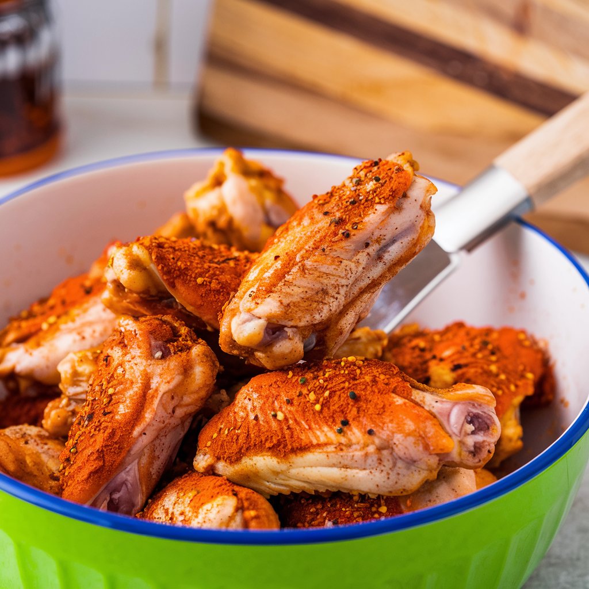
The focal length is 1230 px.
To grasp the chicken wing flat at (347, 430), the gripper must open about 3.8 centimeters.
To grasp the metal ferrule, the gripper must open about 2.0 centimeters.
When the metal ferrule and the chicken wing flat at (347, 430) are compared by camera distance, the farther is the metal ferrule.
Measured along its longest side, the chicken wing flat at (347, 430) is about 8.5 centimeters.
